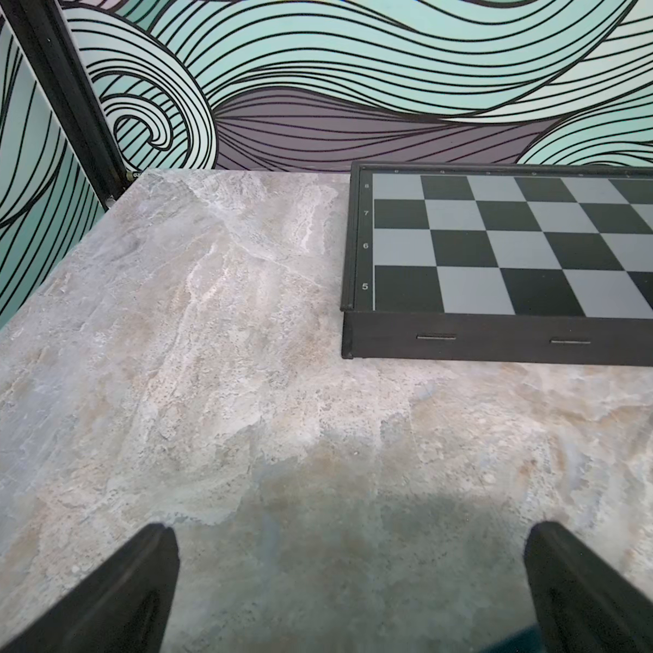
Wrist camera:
in gripper frame, up/down to the chessboard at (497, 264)? Use a full sentence.
In the wrist camera image, the vertical offset of the chessboard from the gripper's pointing line is 1.7 centimeters up.
Looking at this photo, what's the depth of the chessboard? Use a full sentence.
The camera is separated from the chessboard by 23.8 centimeters.
Give the horizontal offset in the image from the fingertips to the chessboard. Use a full sentence.
Laterally, the chessboard lies away from the gripper tips by 9.4 centimeters to the right.
